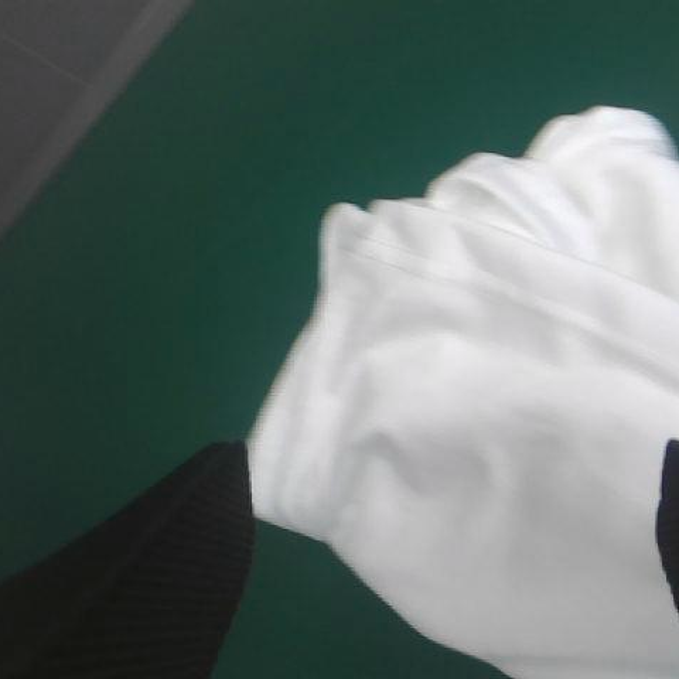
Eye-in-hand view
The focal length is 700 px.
Prompt: hmm, the white T-shirt at (558, 425)... left of my hand or right?
a. left
b. right
Response: b.

Prompt: Determine the axial distance between the fingertips and the white T-shirt at (558, 425).
a. 0.056 meters
b. 0.120 meters
c. 0.012 meters
d. 0.026 meters
Response: b.

